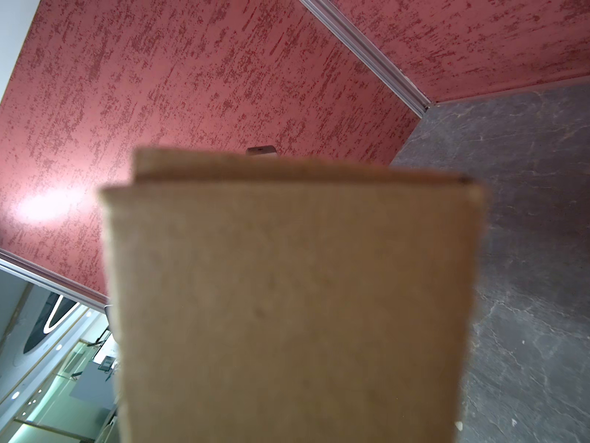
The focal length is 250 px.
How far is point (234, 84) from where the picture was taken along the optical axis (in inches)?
26.48

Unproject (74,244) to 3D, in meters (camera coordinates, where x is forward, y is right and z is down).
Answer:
(0.720, -0.658, 0.065)

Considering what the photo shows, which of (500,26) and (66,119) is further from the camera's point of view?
(66,119)

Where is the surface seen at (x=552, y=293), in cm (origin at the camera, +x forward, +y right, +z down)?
(30.1, 30.0, 7.8)

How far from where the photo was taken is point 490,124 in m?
0.499

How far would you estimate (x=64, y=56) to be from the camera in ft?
1.944

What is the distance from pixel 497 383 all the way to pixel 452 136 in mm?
468

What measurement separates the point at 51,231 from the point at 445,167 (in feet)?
3.456

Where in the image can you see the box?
[294,306]

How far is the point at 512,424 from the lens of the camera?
0.278 metres

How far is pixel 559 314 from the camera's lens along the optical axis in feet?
0.943

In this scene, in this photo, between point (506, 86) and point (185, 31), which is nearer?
point (506, 86)

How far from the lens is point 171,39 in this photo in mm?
620

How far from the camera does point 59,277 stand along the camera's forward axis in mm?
736

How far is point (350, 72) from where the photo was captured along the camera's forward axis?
2.345 ft

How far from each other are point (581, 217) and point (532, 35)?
0.955 feet

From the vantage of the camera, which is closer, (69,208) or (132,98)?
(132,98)

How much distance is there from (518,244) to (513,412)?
0.639ft
